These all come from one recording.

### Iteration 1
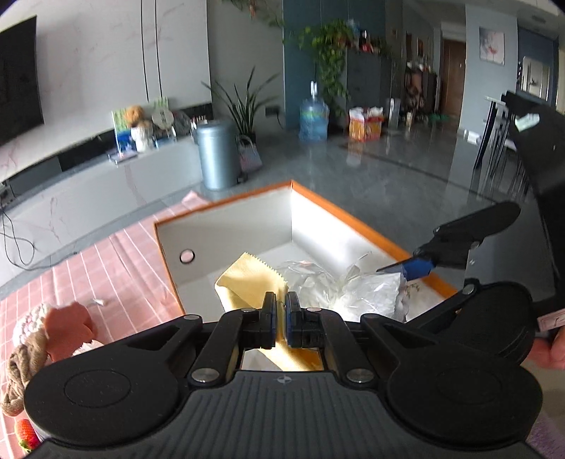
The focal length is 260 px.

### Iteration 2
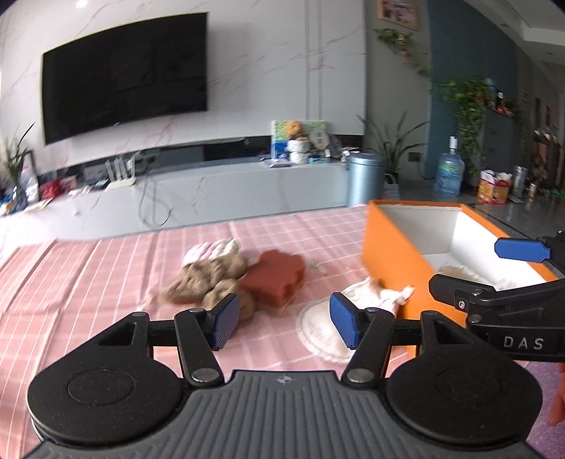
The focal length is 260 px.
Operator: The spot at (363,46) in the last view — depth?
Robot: 159.9 centimeters
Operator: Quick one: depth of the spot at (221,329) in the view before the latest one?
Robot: 8.6 centimeters

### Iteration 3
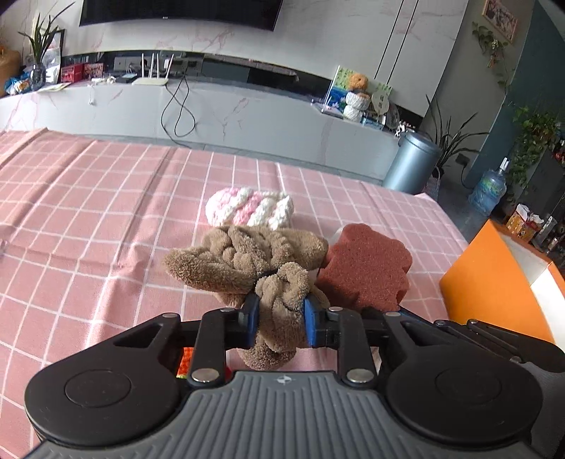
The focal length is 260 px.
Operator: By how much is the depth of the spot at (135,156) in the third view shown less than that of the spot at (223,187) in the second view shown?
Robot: 119.3 centimeters

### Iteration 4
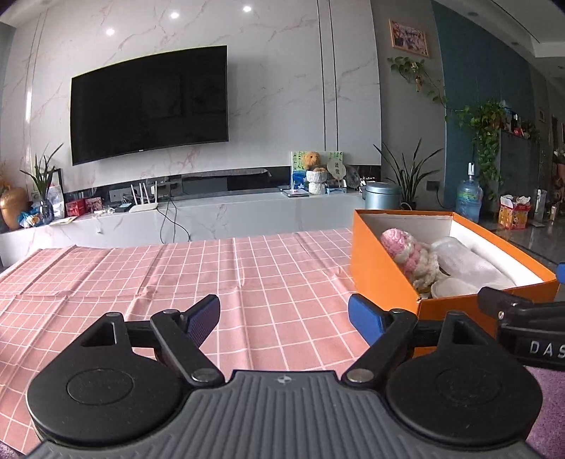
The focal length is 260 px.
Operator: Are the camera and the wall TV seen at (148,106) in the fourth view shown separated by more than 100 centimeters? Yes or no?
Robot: yes
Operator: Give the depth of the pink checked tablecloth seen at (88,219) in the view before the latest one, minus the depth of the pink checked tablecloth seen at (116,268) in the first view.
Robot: -16.0 centimeters
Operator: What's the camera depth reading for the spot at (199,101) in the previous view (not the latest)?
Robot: 118.4 centimeters
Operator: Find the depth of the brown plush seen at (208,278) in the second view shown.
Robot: 34.3 centimeters
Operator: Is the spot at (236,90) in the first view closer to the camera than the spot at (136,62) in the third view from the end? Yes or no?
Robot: no
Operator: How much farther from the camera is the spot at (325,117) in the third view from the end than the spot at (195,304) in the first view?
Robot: 145.4 centimeters
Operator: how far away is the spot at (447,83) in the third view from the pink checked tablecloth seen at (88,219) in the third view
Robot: 213.4 centimeters
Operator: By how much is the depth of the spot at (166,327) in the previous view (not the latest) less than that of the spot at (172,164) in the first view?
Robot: 138.2 centimeters
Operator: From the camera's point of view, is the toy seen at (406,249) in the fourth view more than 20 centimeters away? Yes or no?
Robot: yes
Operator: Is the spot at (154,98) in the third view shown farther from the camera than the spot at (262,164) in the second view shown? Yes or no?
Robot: no
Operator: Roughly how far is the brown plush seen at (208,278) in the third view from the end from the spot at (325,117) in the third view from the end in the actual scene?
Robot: 176.7 centimeters
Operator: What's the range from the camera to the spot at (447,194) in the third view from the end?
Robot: 216.6 centimeters
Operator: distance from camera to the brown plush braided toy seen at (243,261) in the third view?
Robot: 16.0 centimeters
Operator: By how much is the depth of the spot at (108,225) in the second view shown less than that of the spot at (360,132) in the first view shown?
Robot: 102.1 centimeters
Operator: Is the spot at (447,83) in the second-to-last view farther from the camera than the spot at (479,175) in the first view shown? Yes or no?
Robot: no
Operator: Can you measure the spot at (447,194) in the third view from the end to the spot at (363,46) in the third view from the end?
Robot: 153.7 centimeters
